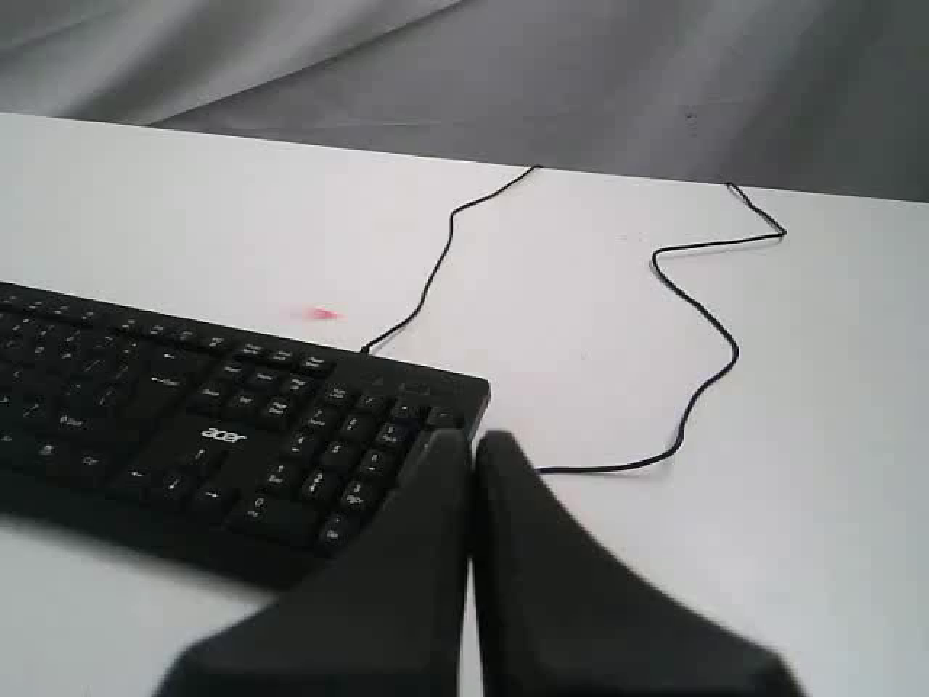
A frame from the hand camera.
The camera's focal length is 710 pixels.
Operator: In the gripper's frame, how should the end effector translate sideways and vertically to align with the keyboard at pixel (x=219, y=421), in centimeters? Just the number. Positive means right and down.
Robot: [-11.9, 9.7]
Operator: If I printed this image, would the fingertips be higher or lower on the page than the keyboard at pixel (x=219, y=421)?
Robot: lower
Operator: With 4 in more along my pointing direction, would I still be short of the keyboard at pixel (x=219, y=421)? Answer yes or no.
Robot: yes
